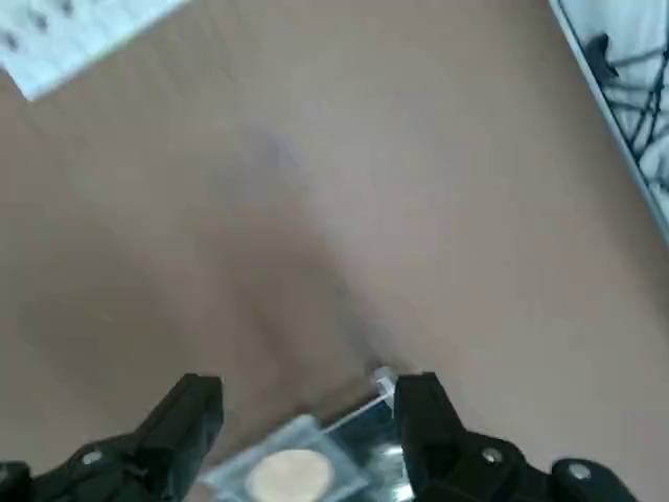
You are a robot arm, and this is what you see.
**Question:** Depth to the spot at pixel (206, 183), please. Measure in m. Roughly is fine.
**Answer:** 0.40

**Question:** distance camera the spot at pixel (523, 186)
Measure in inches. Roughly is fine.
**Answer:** 16

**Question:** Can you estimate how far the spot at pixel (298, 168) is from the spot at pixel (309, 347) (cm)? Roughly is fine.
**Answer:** 18

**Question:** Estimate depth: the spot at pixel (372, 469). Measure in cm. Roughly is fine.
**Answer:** 44

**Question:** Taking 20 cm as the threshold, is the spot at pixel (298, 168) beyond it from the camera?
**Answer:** Yes

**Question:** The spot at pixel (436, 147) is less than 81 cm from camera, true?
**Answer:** Yes

